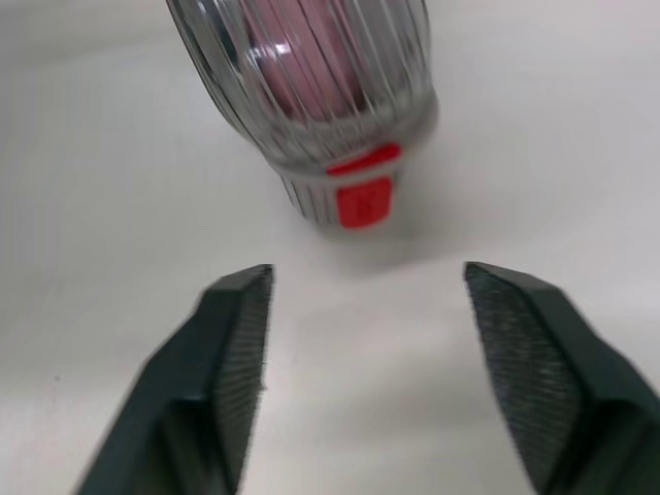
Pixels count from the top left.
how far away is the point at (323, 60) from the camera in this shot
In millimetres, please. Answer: Somewhere near 96 millimetres.
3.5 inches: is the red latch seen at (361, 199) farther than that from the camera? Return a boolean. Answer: True
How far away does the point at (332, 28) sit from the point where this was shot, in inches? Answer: Depth: 3.7 inches.
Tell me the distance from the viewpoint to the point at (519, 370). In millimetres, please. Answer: It's about 74 millimetres away.
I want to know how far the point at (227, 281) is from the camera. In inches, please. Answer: It's about 3.4 inches away.
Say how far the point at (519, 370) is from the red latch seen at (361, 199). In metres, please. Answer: It's about 0.070 metres.
